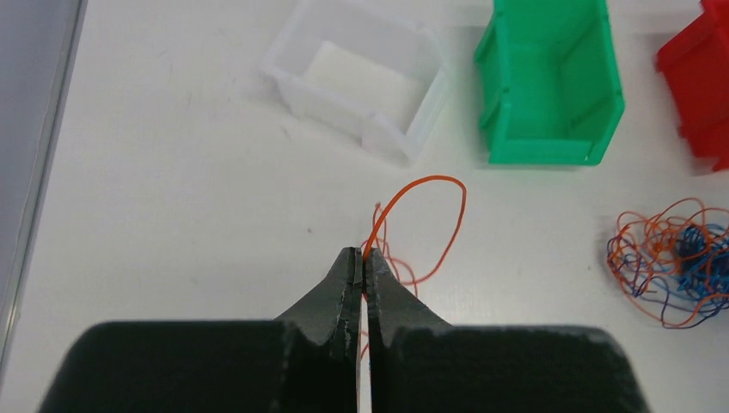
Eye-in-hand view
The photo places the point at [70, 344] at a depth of 0.37m.
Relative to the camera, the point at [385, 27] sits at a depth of 0.40m.
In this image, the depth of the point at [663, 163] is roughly 0.43m.
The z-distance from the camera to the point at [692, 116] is 0.43m.
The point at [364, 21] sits 0.40m from the camera.
